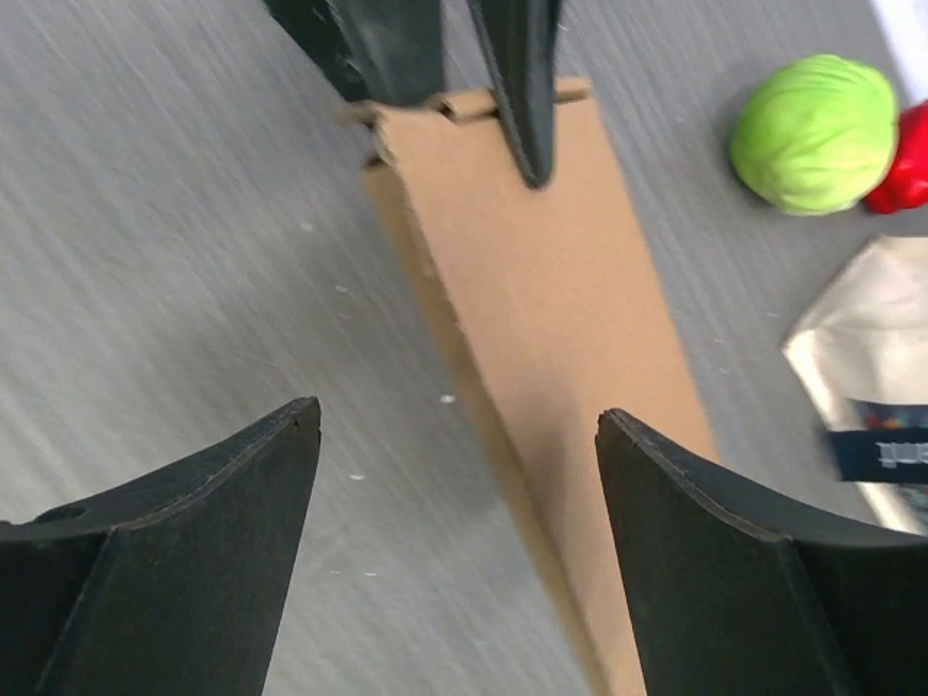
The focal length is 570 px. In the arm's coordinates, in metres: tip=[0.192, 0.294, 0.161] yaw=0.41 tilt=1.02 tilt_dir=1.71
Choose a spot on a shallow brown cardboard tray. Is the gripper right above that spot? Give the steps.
Shallow brown cardboard tray: pixel (537, 283)
Going straight down, the gripper lands at: (341, 408)
Offset right in the image ≈ 0.024 m
Offset up in the image ≈ 0.038 m
Image right, in the arm's axes = (cos(yaw), sin(yaw)) = (cos(0.41), sin(0.41)) = (0.917, 0.399)
Image up, in the arm's axes = (-sin(yaw), cos(yaw)) = (-0.399, 0.917)
Move = offset right × image right + offset up × image up = 0.024 × (0.917, 0.399) + 0.038 × (-0.399, 0.917) = (0.007, 0.044) m
Goal = tip + move = (0.192, 0.294) + (0.007, 0.044) = (0.199, 0.338) m
Length of the move = √(0.007² + 0.044²) = 0.045 m
Lined up (within 0.02 m)? 0.045 ≥ 0.02, so no
